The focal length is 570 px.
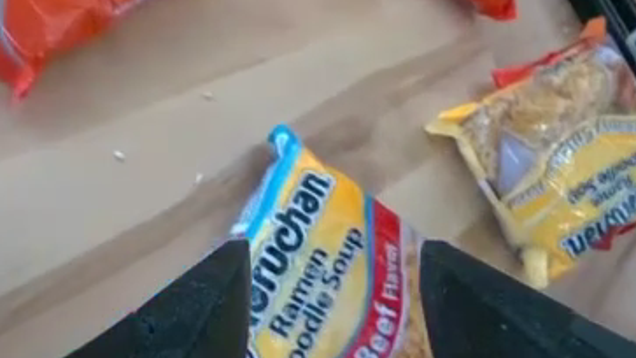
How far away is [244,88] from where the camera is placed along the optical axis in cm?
27.2

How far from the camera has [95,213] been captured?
0.214 m

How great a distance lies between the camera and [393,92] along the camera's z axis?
33.1 cm

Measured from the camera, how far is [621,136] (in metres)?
0.343

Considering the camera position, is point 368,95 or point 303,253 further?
point 368,95

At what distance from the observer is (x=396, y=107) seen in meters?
0.329

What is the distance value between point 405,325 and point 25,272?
144mm

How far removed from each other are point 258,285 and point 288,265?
14mm

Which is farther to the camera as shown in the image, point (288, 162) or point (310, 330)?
point (288, 162)

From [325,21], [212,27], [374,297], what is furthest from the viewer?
[325,21]

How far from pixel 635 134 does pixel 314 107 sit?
0.199m

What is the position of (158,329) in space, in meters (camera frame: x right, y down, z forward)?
(-0.020, 0.018, 0.069)

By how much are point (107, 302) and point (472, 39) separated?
0.976 feet

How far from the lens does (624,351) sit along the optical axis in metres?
0.067

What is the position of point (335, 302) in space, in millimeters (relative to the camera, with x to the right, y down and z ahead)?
(6, 48, 221)

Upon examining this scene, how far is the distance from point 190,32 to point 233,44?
2.3 centimetres

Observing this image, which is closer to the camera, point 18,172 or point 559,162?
point 18,172

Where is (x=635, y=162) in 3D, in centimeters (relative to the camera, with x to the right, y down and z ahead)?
(18.7, -1.0, 34.5)

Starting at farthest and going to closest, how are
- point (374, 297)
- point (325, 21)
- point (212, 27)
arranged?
1. point (325, 21)
2. point (212, 27)
3. point (374, 297)

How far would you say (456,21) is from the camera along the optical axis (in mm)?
391

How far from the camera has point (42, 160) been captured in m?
0.209

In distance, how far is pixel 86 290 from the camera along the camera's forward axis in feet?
0.670

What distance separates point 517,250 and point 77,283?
0.244 meters
